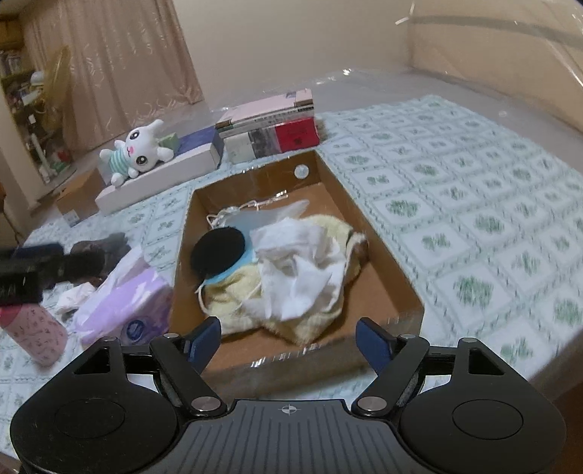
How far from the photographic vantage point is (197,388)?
0.06m

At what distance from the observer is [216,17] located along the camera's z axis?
105.1cm

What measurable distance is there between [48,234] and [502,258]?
1.17m

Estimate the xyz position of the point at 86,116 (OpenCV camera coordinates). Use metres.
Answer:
(-1.668, -1.016, 1.718)

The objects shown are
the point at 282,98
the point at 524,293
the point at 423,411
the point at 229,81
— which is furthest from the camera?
the point at 229,81

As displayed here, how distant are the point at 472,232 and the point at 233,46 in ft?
4.50

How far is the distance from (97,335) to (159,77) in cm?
215.7

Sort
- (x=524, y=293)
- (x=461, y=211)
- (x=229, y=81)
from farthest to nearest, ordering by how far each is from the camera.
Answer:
(x=229, y=81), (x=461, y=211), (x=524, y=293)

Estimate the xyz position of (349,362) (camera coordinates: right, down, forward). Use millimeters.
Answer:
(48, 102, 213)

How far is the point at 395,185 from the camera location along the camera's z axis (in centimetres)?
43.7

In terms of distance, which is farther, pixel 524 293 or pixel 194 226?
pixel 194 226

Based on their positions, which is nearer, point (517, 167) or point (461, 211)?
point (461, 211)

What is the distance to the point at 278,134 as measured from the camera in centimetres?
61.6

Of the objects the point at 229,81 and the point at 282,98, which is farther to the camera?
the point at 229,81

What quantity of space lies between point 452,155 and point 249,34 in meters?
1.20

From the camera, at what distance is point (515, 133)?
52.1cm

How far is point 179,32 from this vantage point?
1513mm

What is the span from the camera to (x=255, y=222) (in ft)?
1.23

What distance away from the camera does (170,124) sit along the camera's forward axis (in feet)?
4.94

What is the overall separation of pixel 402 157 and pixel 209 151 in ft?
1.38

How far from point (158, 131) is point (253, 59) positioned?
2.878ft

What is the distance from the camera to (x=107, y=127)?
1.84 metres

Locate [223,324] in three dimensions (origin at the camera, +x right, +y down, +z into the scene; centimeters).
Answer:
(-7.1, 8.9, 27.8)
